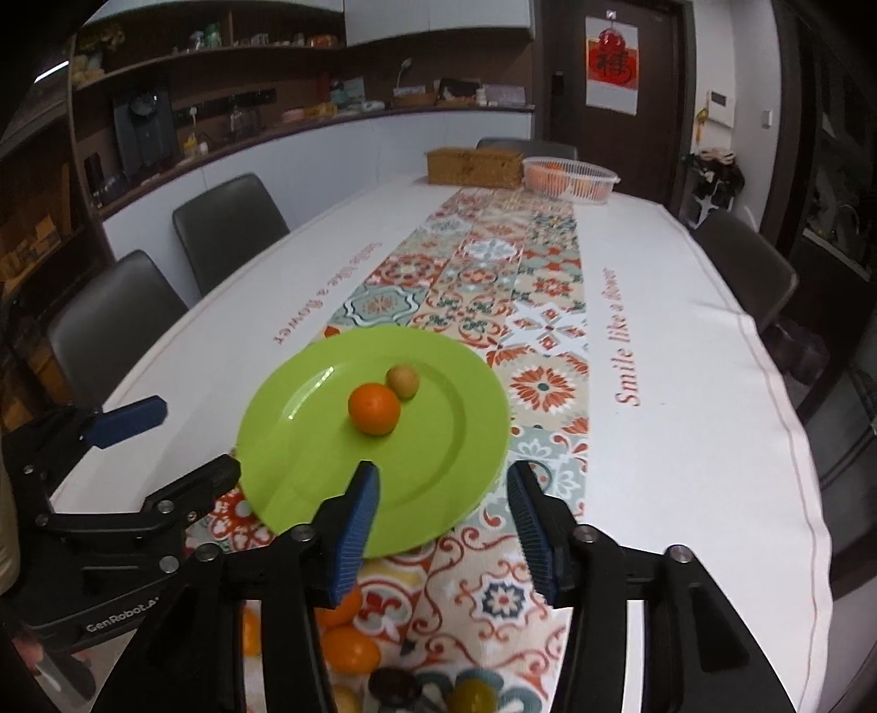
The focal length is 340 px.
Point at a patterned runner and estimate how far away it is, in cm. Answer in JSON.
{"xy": [488, 273], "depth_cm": 43.9}
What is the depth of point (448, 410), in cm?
26.8
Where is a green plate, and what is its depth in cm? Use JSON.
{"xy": [300, 446], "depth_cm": 25.0}
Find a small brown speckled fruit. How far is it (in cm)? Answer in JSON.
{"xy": [403, 379], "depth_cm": 27.1}
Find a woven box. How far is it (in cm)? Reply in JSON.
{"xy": [449, 167], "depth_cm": 78.4}
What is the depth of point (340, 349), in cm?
31.1
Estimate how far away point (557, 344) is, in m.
0.33
